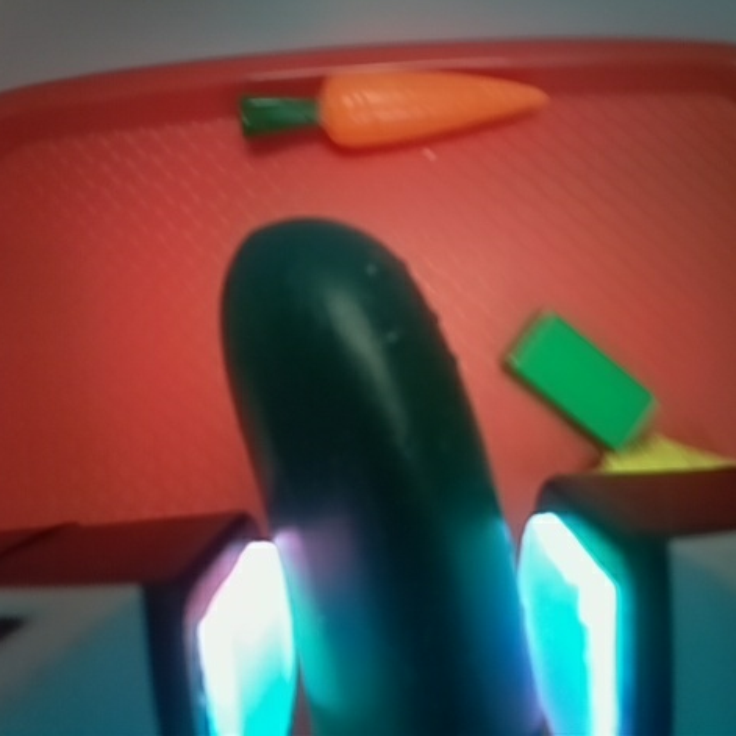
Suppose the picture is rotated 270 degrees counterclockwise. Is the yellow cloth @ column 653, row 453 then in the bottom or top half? bottom
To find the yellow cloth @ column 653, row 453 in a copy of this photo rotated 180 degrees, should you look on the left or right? left
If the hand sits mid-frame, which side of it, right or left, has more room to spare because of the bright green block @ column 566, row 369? left
